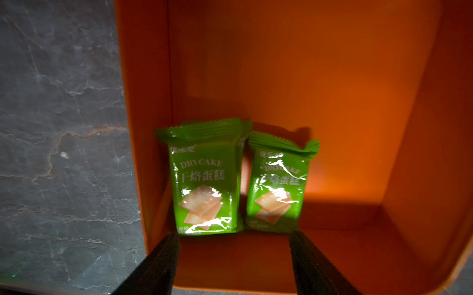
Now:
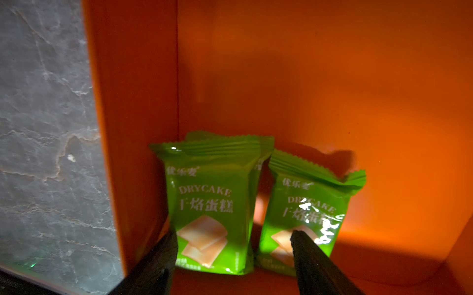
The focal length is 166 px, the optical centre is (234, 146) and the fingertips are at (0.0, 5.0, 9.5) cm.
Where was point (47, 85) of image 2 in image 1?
[39, 87]
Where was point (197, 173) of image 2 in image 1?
[195, 149]
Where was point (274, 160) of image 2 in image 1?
[252, 139]
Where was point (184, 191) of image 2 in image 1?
[185, 166]
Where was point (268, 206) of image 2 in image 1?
[251, 175]
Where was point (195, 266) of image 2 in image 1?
[196, 230]
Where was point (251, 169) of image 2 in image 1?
[236, 145]
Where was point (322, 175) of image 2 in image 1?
[288, 146]
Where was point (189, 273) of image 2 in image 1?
[191, 239]
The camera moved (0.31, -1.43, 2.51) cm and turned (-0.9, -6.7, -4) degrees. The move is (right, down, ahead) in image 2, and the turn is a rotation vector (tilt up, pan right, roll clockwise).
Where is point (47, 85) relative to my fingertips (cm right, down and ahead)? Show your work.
Same point in image 1: (39, 87)
Lens distortion: small
Without the rotation = (39, 87) rotated by (0.9, 6.7, 4) degrees = (83, 80)
Disparity in x = 83 − 47 = 36 px
Pixels from centre = 83 − 234 = -151 px
Depth = (focal length × move right − pixels from centre × move ahead) / disparity = (166 × 0.31 − (-151) × 2.51) / 36 = (51.46 − (-379.01)) / 36 = 430.47 / 36 = 12.0 cm
Right of the camera ≈ -13.6 cm
Down from the camera ≈ -4.1 cm
Offset = (right, down, depth) − fingertips = (-13.6, -4.1, 12.0) − (0.0, 5.0, 9.5) = (-13.6, -9.1, 2.5) cm
Is that point where the fingertips would close? no
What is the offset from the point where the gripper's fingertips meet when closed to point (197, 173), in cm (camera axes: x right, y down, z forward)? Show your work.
Same point in image 1: (195, 149)
Lens distortion: small
Without the rotation = (195, 149) rotated by (0.9, 6.7, 4) degrees = (215, 144)
Disparity in y = 144 − 173 = -29 px
Pixels from centre = 144 − 146 = -2 px
Depth = (focal length × move down − pixels from centre × move ahead) / disparity = (166 × (-1.43) − (-2) × 2.51) / (-29) = (-237.38 − (-5.02)) / (-29) = -232.36 / (-29) = 8.0 cm
Right of the camera = (x − centre x) × depth / focal length = (197 − 234) × 8.0 / 166 = -1.8 cm
Down from the camera = (y − centre y) × depth / focal length = (173 − 146) × 8.0 / 166 = 1.3 cm
Offset = (right, down, depth) − fingertips = (-1.8, 1.3, 8.0) − (0.0, 5.0, 9.5) = (-1.8, -3.7, -1.5) cm
Is that point where the fingertips would close? no
